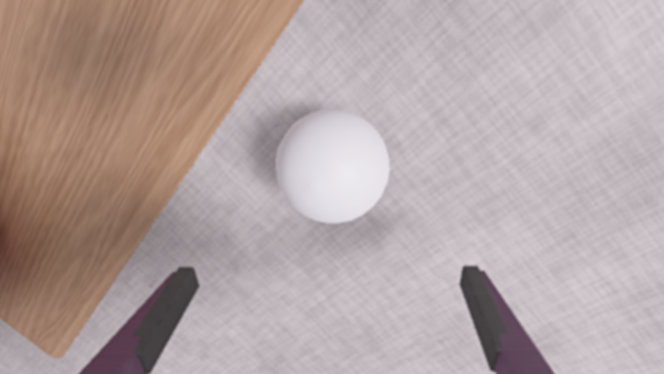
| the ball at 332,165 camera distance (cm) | 11.5 |
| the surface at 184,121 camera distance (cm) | 17.4 |
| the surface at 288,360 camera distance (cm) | 21.7 |
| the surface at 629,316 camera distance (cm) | 14.2 |
